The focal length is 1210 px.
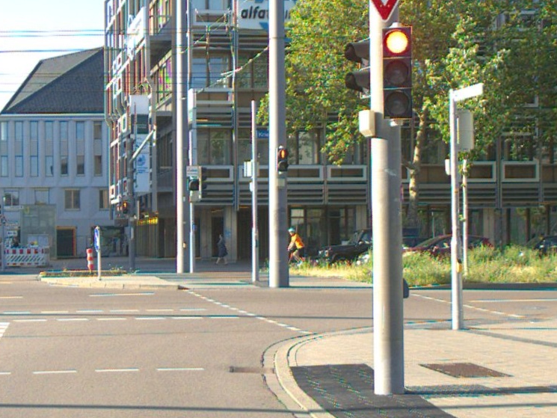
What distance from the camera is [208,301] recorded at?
24.7 meters

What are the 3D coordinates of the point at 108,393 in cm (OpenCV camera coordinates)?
(-158, 165, 1120)

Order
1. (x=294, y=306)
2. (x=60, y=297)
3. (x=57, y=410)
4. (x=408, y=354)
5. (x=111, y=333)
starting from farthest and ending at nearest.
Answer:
(x=60, y=297), (x=294, y=306), (x=111, y=333), (x=408, y=354), (x=57, y=410)

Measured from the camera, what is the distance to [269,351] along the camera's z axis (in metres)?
15.5

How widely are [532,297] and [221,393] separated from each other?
1631cm

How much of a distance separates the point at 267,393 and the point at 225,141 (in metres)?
56.2

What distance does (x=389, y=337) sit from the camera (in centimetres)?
1732

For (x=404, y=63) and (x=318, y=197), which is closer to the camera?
(x=404, y=63)

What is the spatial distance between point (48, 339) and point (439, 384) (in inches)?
267

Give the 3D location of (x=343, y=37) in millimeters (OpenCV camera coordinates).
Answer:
(2989, -7688, 57537)

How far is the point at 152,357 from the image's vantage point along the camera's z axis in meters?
14.3

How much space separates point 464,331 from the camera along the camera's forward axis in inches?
713

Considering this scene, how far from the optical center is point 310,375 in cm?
1298

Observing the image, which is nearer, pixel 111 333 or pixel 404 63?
pixel 111 333

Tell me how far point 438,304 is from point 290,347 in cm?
961

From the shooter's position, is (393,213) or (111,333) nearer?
(111,333)

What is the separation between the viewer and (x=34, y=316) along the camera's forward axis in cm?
2078

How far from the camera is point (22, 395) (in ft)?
36.3

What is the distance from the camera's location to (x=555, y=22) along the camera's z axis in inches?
2836

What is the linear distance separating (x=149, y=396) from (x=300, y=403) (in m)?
1.39

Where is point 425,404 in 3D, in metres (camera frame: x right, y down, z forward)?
(1.26, 1.62, 10.71)

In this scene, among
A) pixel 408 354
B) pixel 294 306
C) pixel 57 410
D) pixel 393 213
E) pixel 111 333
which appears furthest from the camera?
pixel 393 213

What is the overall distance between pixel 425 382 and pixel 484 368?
155 cm
